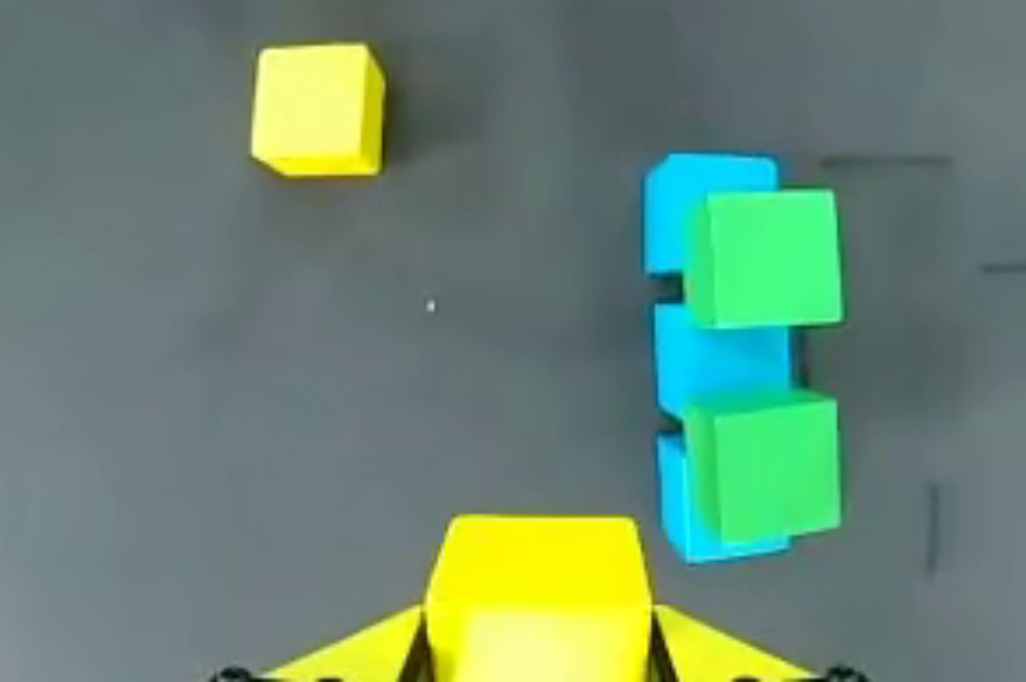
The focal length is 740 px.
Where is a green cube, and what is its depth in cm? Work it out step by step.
Pixel: (765, 250)
Edge pixels: (759, 195), (765, 324)
Apparent size = sqrt((765 - 759)^2 + (324 - 195)^2) = 129 px
True size ≈ 2.8 cm
Distance from the camera = focal length * true size / apparent size = 740 * 2.8 / 129 = 16.1 cm
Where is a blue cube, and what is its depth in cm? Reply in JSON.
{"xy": [677, 180], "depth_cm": 18.2}
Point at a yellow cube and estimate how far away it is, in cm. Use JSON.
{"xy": [320, 96], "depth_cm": 17.7}
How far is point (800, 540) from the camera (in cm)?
22.2
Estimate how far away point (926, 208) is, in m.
0.218
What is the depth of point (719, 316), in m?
0.157
